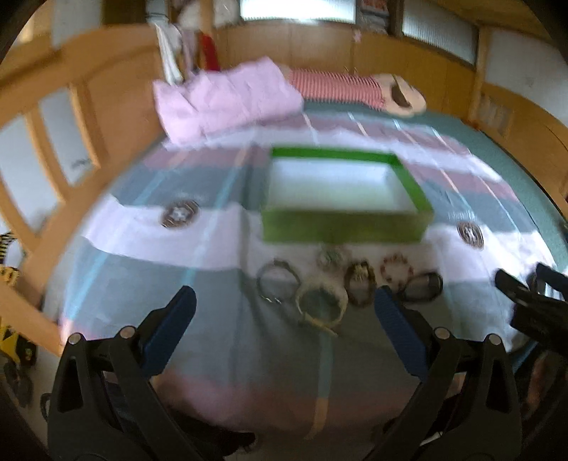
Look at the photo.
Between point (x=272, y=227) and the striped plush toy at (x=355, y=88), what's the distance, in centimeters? 106 centimeters
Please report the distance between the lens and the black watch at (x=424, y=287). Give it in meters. 0.28 meters
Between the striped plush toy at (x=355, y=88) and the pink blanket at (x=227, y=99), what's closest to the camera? the pink blanket
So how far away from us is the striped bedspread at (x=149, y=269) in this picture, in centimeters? 30 centimeters
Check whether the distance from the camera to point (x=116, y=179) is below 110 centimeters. yes
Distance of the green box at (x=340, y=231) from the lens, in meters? 0.32 meters
